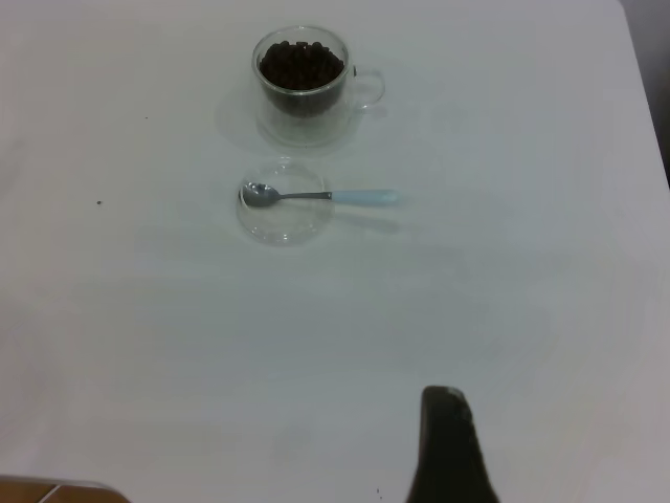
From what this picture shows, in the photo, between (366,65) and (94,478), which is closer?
(94,478)

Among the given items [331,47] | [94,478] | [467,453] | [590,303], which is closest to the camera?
[467,453]

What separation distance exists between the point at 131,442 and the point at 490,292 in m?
0.30

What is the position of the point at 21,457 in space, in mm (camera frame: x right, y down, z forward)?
(-219, 143, 457)

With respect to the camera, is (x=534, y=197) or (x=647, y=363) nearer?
(x=647, y=363)

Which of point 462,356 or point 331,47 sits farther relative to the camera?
point 331,47

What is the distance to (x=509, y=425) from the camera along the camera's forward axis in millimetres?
464

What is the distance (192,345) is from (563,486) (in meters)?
0.29

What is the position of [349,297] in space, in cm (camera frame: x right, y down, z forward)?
(1.6, 3.3, 51.9)

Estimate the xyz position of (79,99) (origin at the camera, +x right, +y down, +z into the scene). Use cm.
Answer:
(-24.6, -15.6, 63.3)

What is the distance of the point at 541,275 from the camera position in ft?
1.73

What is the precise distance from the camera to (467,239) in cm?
54.5

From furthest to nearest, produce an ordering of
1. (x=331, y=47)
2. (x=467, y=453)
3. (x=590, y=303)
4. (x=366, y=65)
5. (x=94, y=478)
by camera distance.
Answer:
1. (x=366, y=65)
2. (x=331, y=47)
3. (x=590, y=303)
4. (x=94, y=478)
5. (x=467, y=453)

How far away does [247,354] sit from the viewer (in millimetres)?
495

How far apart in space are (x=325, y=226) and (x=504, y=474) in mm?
242

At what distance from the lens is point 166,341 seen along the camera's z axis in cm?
50.2

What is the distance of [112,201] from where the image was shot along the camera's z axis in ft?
1.87

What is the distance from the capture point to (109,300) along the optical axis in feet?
1.71

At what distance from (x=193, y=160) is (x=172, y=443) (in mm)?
260

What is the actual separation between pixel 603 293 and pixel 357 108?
0.28 metres

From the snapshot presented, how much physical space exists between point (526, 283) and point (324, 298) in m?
0.17

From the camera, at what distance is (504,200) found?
1.851ft

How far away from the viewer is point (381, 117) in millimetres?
616
